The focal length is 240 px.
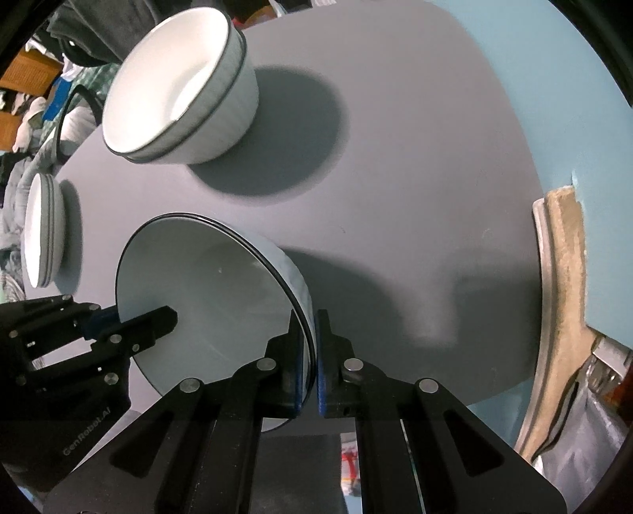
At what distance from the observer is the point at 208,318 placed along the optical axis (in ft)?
0.497

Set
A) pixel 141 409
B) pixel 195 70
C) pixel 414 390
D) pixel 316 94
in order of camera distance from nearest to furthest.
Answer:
pixel 414 390
pixel 195 70
pixel 316 94
pixel 141 409

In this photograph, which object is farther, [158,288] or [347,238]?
[347,238]

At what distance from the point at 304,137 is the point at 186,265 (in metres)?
0.128

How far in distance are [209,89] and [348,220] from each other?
0.126 meters

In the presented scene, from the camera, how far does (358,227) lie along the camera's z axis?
17.3cm

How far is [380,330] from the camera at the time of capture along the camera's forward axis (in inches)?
6.95

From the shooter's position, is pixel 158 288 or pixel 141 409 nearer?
pixel 158 288

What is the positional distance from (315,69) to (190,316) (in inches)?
8.67

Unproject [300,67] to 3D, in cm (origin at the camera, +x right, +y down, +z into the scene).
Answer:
(-0.6, -16.7, 16.7)

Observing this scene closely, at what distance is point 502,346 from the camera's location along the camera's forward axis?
0.516 feet

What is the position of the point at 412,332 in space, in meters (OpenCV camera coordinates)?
(0.082, 0.059, 0.172)

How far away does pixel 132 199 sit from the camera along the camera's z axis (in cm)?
21.0

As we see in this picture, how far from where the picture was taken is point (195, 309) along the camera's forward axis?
5.84 inches

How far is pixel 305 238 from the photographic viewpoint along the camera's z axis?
0.595 feet

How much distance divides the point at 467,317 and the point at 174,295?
0.218 metres

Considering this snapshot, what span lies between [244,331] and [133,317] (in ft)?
0.240

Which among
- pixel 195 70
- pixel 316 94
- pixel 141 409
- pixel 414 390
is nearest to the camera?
pixel 414 390

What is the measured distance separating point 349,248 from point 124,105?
0.673 ft

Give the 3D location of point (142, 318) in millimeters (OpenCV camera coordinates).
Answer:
(-97, 36, 117)

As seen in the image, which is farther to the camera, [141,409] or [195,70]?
[141,409]

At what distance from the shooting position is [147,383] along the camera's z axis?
0.233 metres

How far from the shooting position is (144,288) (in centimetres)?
12.4
